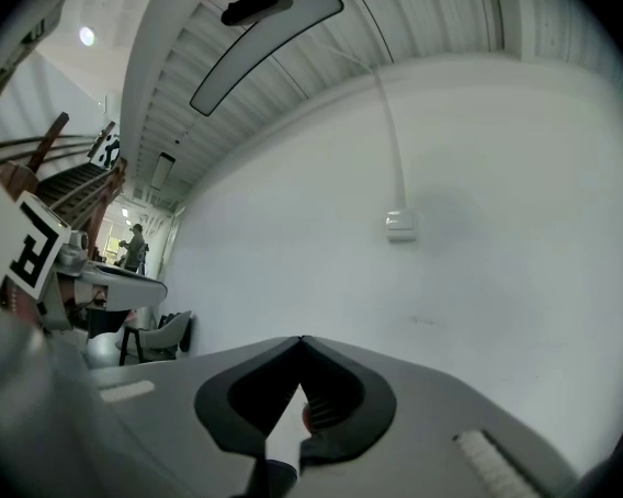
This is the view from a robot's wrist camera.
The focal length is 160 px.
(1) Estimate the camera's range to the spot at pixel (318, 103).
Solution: Around 0.922 m
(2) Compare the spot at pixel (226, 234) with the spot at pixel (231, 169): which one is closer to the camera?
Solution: The spot at pixel (226, 234)
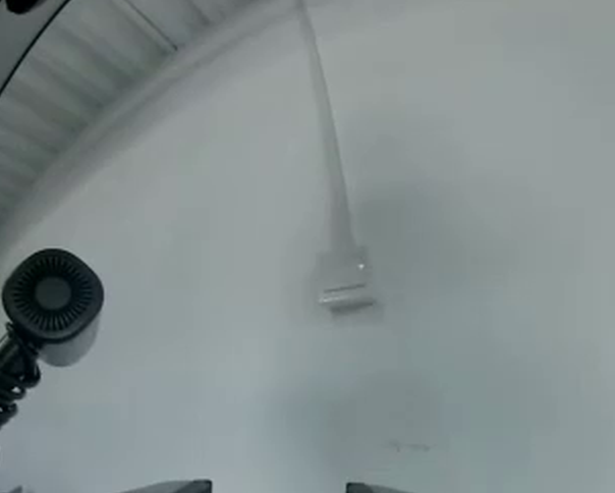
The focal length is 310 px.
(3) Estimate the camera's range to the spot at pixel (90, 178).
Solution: Around 1.099 m
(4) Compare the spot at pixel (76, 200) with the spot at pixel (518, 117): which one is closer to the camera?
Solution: The spot at pixel (518, 117)
